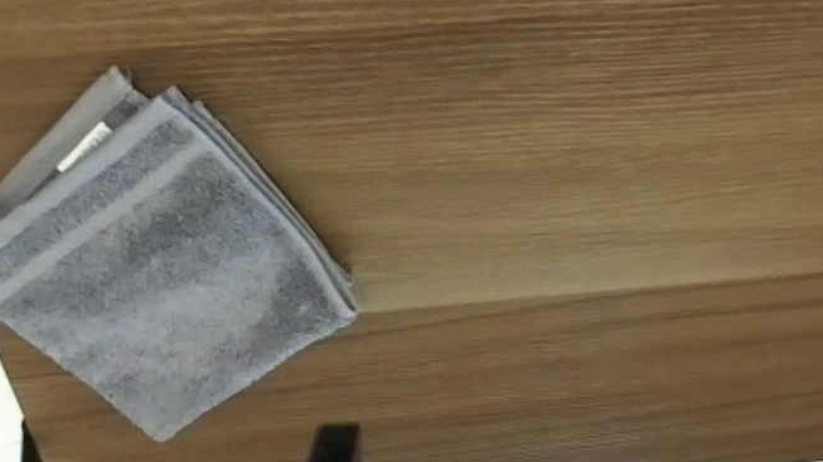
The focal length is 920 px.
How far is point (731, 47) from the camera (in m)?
0.497
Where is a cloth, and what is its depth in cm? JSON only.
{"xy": [153, 267], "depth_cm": 50.2}
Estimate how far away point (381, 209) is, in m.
0.532
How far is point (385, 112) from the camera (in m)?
0.499
